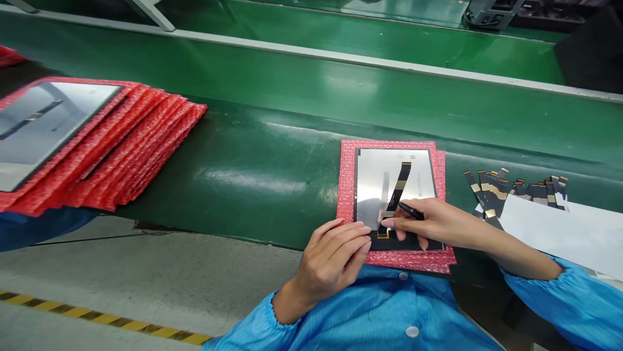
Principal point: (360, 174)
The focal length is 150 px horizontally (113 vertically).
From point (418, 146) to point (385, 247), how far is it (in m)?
0.26

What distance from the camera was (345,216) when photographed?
26.1 centimetres

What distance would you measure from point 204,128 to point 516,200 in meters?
0.66

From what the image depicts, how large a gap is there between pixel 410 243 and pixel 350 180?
0.562ft

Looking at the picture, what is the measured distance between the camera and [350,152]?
0.30 meters

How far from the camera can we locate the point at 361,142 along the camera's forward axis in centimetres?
31.0

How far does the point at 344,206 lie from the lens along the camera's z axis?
0.874ft

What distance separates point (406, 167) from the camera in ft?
0.72

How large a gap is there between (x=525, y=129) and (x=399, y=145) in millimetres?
339

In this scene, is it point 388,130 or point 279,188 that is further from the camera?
point 388,130

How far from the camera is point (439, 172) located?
0.976ft

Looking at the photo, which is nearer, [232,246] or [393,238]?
[393,238]

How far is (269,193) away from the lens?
280mm

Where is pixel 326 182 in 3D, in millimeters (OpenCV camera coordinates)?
(-64, 20, 290)

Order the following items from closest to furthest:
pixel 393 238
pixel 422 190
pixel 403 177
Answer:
pixel 403 177 < pixel 393 238 < pixel 422 190

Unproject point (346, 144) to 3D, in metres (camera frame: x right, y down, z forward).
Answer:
(-0.026, -0.079, 0.306)

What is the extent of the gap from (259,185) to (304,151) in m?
0.12

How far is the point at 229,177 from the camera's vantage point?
0.951ft

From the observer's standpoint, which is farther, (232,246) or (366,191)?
(232,246)

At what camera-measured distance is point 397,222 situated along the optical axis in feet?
0.74

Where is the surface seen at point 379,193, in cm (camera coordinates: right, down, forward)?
(3.5, 4.5, 27.5)

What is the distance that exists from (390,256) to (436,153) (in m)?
0.26

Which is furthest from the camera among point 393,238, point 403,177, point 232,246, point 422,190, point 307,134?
point 232,246
